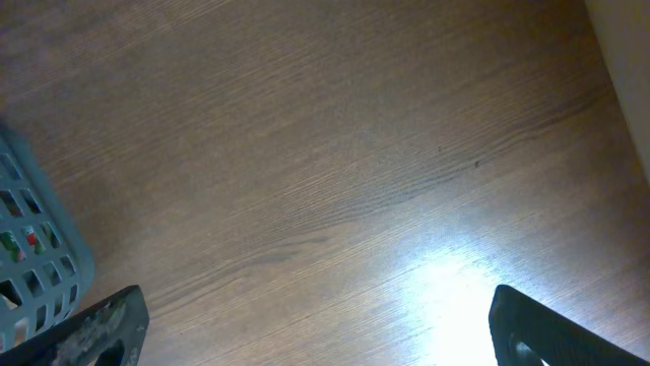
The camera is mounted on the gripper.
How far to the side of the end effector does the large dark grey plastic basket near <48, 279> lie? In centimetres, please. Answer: left 23.7
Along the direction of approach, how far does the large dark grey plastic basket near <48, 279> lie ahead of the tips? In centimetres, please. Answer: 14.8
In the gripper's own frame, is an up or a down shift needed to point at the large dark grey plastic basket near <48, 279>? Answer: down
